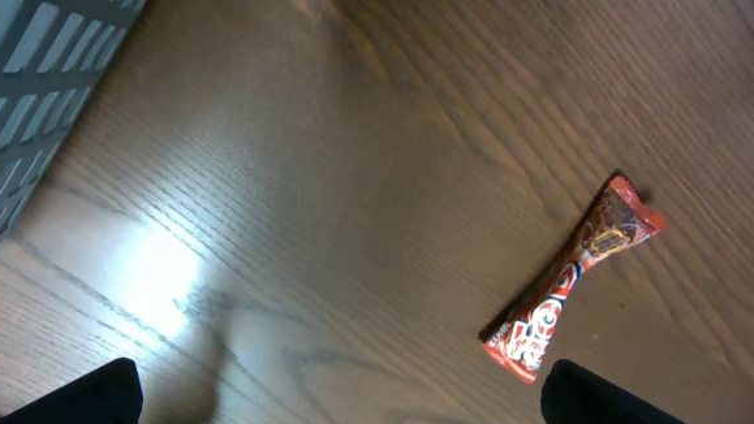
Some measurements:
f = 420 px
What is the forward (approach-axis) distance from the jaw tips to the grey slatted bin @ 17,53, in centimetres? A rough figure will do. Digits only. 9
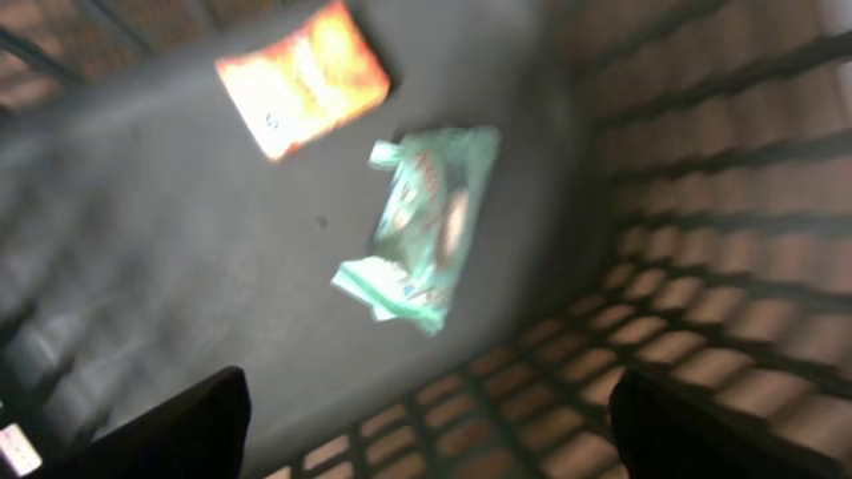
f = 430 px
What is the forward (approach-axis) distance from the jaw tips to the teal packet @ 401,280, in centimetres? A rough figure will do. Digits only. 16
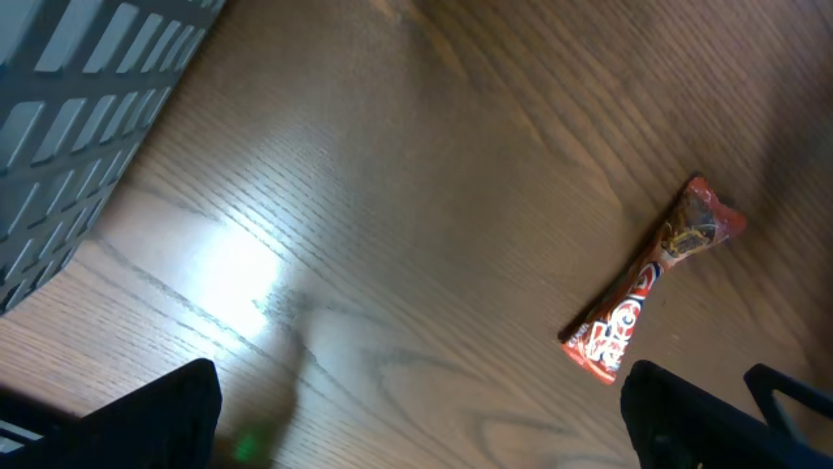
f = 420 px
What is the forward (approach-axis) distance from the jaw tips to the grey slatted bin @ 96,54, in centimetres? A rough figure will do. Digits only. 9
